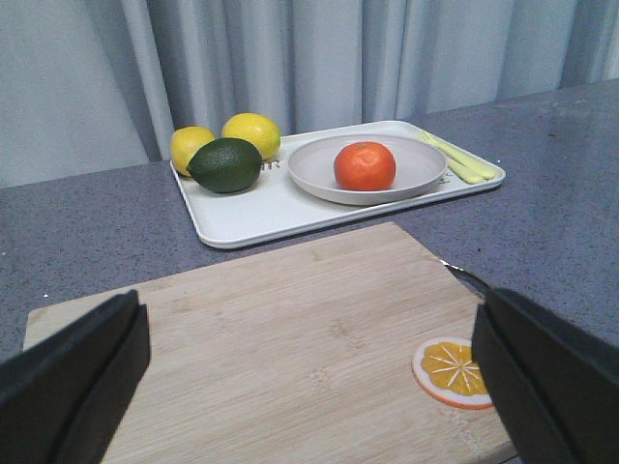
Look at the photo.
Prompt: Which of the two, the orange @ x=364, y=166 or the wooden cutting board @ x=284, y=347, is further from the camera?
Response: The orange

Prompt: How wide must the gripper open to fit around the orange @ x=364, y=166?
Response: 0.068 metres

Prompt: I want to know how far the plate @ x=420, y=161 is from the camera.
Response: 0.622 metres

